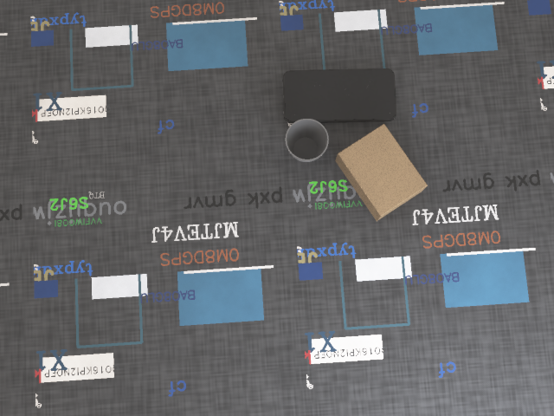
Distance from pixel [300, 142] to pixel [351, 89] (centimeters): 10 centimetres
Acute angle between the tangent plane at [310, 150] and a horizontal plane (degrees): 0 degrees
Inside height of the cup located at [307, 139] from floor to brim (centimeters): 5 centimetres
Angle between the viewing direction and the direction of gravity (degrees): 10 degrees
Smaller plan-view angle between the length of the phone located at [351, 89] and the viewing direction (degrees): 88 degrees
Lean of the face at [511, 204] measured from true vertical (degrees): 90 degrees
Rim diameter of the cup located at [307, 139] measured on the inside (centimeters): 5 centimetres
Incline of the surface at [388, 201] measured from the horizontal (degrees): 0 degrees
